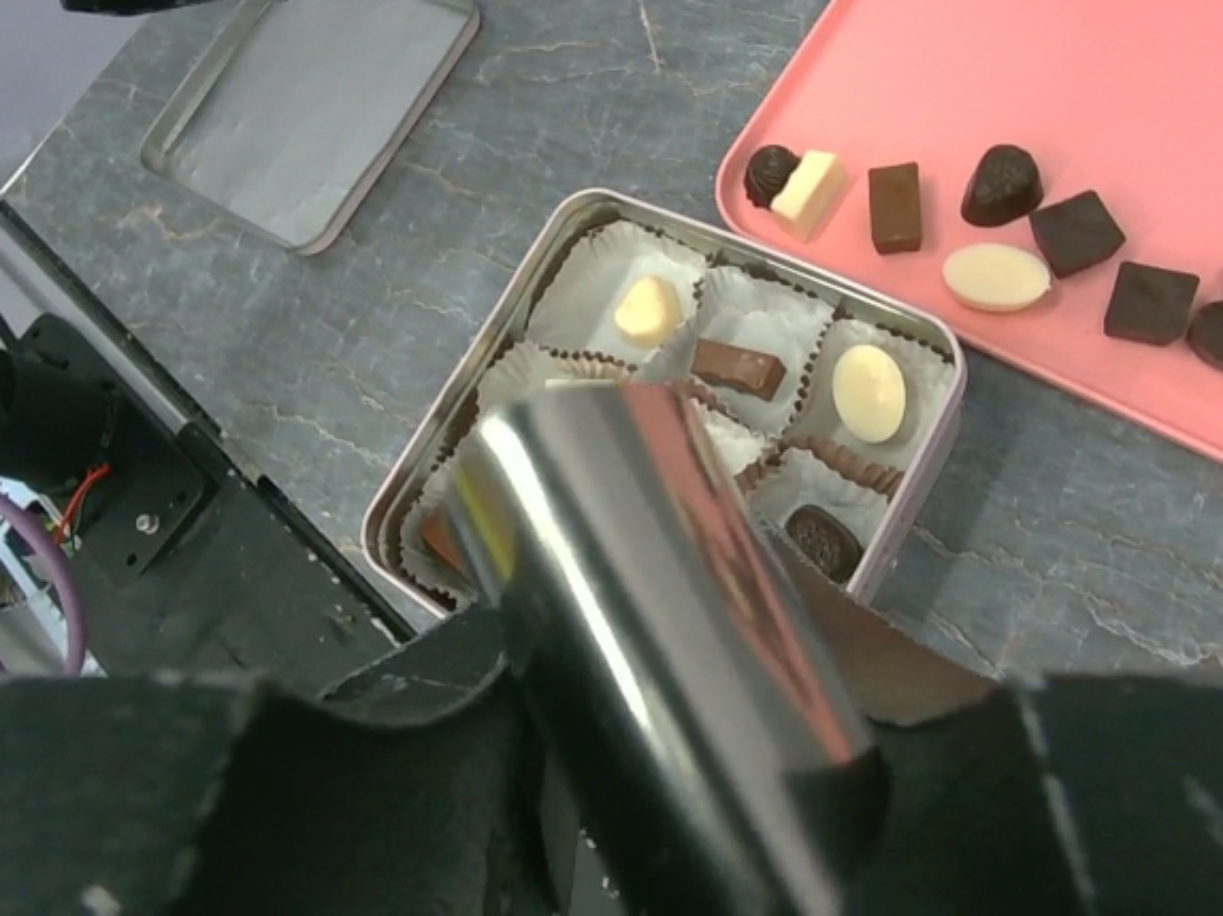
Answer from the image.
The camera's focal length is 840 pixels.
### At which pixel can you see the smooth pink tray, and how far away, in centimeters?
(1106, 24), 36.3 centimeters

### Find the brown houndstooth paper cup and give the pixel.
I can't tell, because I don't see any brown houndstooth paper cup.

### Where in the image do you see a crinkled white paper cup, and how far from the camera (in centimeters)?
(751, 301), 35.1 centimeters

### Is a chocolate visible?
yes

